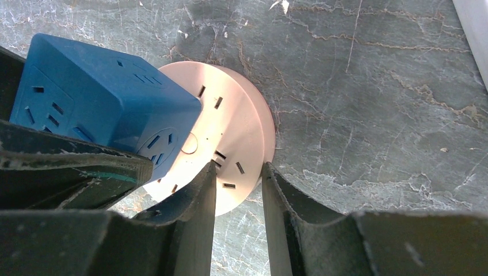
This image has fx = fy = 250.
<question>L/R offset to the cube at (98, 86) from the tips in centimeters?</question>
<answer>left 5.5 cm</answer>
